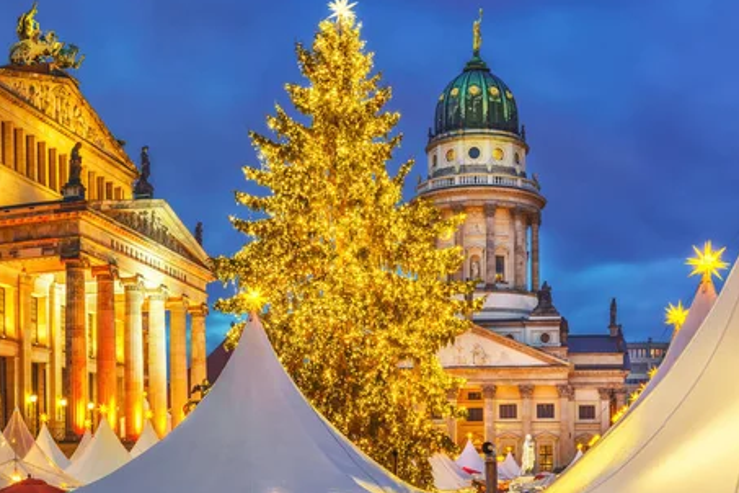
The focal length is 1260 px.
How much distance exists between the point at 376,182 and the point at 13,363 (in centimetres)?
3029

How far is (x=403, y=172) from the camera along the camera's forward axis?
30.1 metres

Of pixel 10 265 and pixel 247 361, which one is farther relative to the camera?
pixel 10 265

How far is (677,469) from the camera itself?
451 inches

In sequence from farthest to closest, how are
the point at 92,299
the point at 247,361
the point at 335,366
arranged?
the point at 92,299 → the point at 335,366 → the point at 247,361

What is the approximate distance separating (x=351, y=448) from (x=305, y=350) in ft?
28.9

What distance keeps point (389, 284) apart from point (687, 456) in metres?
16.0

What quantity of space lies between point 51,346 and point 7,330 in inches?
136

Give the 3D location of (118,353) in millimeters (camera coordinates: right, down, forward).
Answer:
(-12717, 5417, 64340)

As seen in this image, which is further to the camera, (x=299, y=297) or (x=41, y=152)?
(x=41, y=152)

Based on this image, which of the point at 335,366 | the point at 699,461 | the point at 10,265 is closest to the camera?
the point at 699,461

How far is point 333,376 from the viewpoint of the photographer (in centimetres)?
2657

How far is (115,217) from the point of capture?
51.7 metres

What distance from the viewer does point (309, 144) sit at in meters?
27.7

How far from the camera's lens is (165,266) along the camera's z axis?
57800 mm

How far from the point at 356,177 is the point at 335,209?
907mm

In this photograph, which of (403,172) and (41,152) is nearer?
(403,172)

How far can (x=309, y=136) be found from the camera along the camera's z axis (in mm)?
27814

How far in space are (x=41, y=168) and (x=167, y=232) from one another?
621 cm

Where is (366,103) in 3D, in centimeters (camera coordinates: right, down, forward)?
(-7, -318, 2826)

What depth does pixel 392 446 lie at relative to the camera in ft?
88.3

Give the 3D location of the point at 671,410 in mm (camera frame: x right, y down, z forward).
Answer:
(3000, 1629, 12442)

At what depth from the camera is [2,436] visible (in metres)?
35.5
